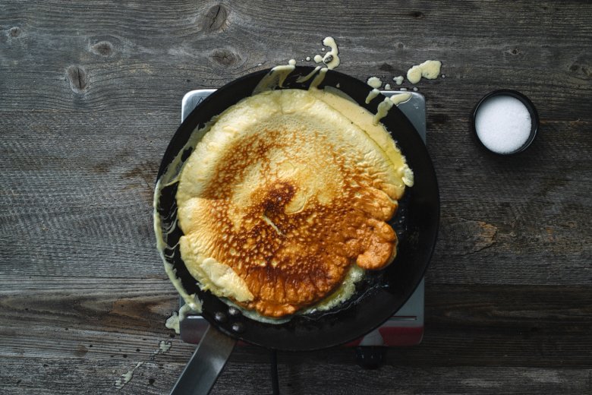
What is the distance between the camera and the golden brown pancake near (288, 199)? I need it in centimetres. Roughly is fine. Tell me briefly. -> The golden brown pancake near (288, 199) has a depth from the camera of 54 centimetres.
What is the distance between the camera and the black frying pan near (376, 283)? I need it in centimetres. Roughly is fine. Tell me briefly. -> The black frying pan near (376, 283) has a depth from the camera of 56 centimetres.
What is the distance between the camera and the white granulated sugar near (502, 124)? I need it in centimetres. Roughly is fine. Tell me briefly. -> The white granulated sugar near (502, 124) has a depth from the camera of 64 centimetres.
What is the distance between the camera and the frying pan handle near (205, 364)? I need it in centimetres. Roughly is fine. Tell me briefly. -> The frying pan handle near (205, 364) has a depth from the camera of 52 centimetres.
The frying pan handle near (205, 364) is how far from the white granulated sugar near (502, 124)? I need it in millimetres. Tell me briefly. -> Straight-line distance, the white granulated sugar near (502, 124) to the frying pan handle near (205, 364): 417 millimetres.
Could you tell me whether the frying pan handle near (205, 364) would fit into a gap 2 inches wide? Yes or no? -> Yes
